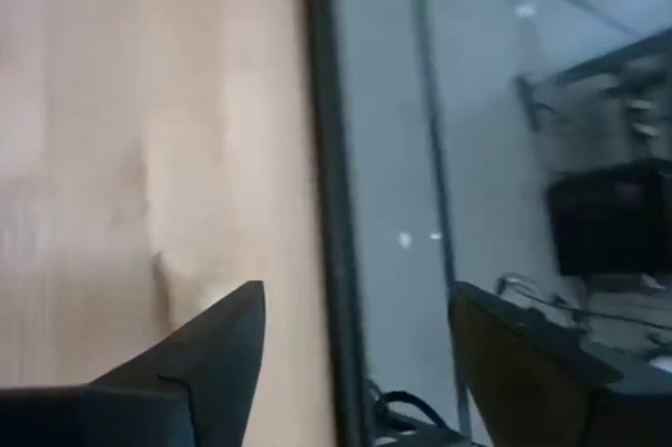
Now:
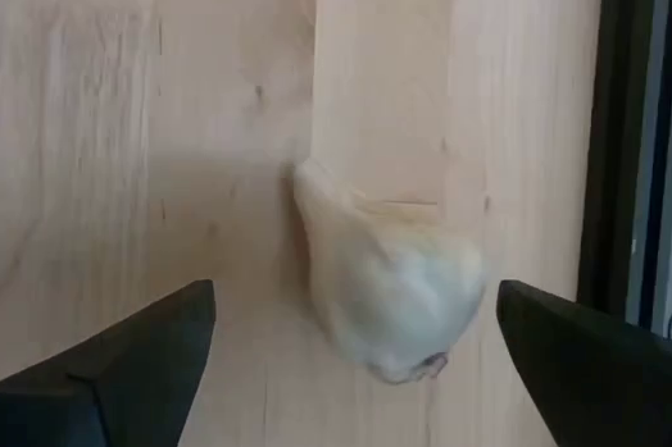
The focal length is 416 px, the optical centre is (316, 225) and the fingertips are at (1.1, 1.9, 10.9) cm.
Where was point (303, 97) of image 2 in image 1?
[141, 214]
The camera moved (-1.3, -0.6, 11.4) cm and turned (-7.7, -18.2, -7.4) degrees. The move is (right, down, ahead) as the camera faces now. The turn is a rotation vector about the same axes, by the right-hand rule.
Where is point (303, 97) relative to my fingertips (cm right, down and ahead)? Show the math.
In image 1: (141, 214)
Lens distortion: small
Corrected for the turn = (141, 214) rotated by (7.7, 18.2, 7.4) degrees = (287, 147)
Shift in y = 147 - 97 = 50 px
Pixels from centre = 147 - 225 = -78 px
Depth = (focal length * move down - pixels from centre * move ahead) / shift = (416 * (-0.6) - (-78) * 11.4) / 50 = (-249.6 - (-889.2)) / 50 = 639.6 / 50 = 12.8 cm
Right of the camera = (x - centre x) * depth / focal length = (303 - 316) * 12.8 / 416 = -0.4 cm
Down from the camera = (y - centre y) * depth / focal length = (97 - 225) * 12.8 / 416 = -3.9 cm
From the fingertips = (right, down, depth) - fingertips = (-0.4, -3.9, 12.8) - (1.1, 1.9, 10.9) = (-1.5, -5.8, 1.9) cm
If I closed now, would that point be between the fingertips? no
